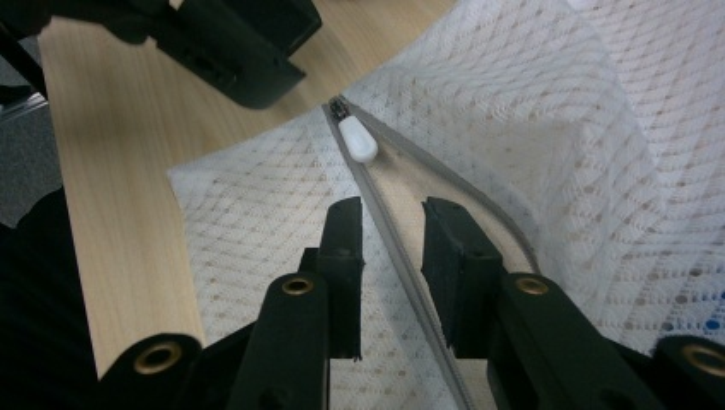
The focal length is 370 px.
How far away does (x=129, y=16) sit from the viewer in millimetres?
100

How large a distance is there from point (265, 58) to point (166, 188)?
0.262 ft

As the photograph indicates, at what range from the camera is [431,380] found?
11.3cm

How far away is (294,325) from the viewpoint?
61 mm

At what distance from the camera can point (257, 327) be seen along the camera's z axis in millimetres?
62

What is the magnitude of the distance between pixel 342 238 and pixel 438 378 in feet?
0.20

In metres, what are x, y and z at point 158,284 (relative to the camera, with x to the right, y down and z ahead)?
(-0.078, 0.030, 0.141)

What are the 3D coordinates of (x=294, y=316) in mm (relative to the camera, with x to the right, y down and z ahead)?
(-11, 19, 63)

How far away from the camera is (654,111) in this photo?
0.459ft

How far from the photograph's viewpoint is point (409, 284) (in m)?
0.13

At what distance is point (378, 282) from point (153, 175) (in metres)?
0.11

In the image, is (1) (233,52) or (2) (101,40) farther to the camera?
(2) (101,40)

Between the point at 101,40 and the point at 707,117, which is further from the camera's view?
the point at 101,40

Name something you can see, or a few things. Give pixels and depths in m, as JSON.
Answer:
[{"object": "grey zipper tape", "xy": [402, 257], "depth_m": 0.130}]

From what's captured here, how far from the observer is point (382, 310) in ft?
0.41

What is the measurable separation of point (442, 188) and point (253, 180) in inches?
2.94

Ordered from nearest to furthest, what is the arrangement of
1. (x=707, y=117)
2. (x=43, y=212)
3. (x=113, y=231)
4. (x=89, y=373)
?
(x=707, y=117)
(x=113, y=231)
(x=89, y=373)
(x=43, y=212)

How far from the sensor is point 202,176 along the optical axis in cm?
15.5
